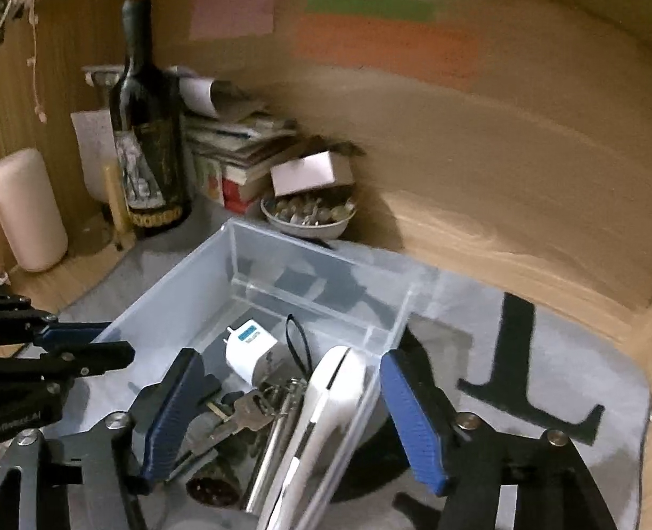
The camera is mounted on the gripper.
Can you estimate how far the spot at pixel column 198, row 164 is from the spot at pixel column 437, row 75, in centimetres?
28.1 centimetres
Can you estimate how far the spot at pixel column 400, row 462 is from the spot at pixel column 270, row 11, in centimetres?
47.4 centimetres
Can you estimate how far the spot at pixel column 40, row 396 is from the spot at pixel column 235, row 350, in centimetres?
13.8 centimetres
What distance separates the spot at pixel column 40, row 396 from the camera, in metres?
0.090 metres
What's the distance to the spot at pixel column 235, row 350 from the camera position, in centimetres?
21.6 centimetres
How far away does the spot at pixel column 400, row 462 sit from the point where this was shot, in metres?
0.193 metres
